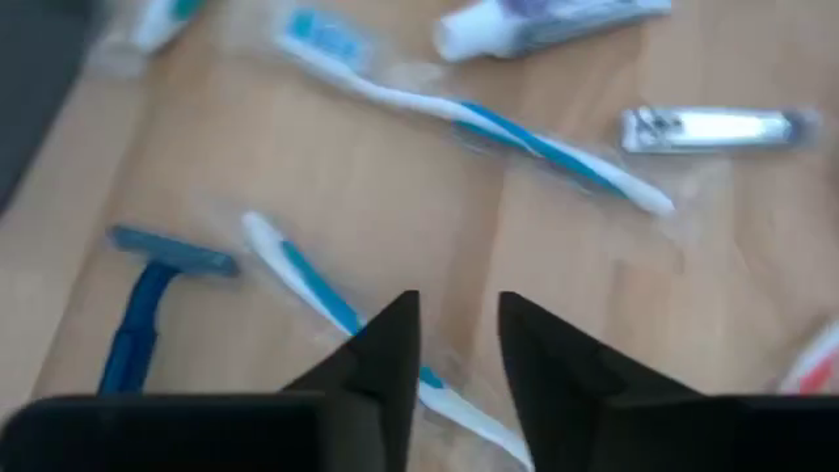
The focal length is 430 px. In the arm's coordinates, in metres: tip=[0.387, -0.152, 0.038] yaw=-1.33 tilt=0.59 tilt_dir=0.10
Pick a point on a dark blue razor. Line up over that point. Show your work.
Dark blue razor: pixel (176, 257)
Where the gripper would land: (441, 321)
Error right in the picture: about -0.089 m
Error up in the picture: about 0.020 m
Picture right, in the arm's axes = (cos(yaw), sin(yaw)) = (cos(-1.33), sin(-1.33)) = (0.238, -0.971)
Picture up, in the arm's axes = (-sin(yaw), cos(yaw)) = (0.971, 0.238)
Move = error right * picture right + error up * picture up = -0.089 * (0.238, -0.971) + 0.020 * (0.971, 0.238) = (-0.002, 0.091) m
Target = tip + move = (0.387, -0.152) + (-0.002, 0.091) = (0.385, -0.061) m
Length of the move = sqrt((-0.002)^2 + 0.091^2) = 0.091 m
Lined up already (within 0.02 m)? 0.091 >= 0.02, so no
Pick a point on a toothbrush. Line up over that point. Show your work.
Toothbrush: pixel (275, 249)
Where the gripper would land: (441, 321)
Error right in the picture: about -0.058 m
Error up in the picture: about 0.024 m
Picture right, in the arm's axes = (cos(yaw), sin(yaw)) = (cos(-1.33), sin(-1.33)) = (0.238, -0.971)
Picture up, in the arm's axes = (-sin(yaw), cos(yaw)) = (0.971, 0.238)
Move = error right * picture right + error up * picture up = -0.058 * (0.238, -0.971) + 0.024 * (0.971, 0.238) = (0.009, 0.062) m
Target = tip + move = (0.387, -0.152) + (0.009, 0.062) = (0.396, -0.090) m
Length of the move = sqrt(0.009^2 + 0.062^2) = 0.063 m
Lined up already (within 0.02 m)? 0.063 >= 0.02, so no
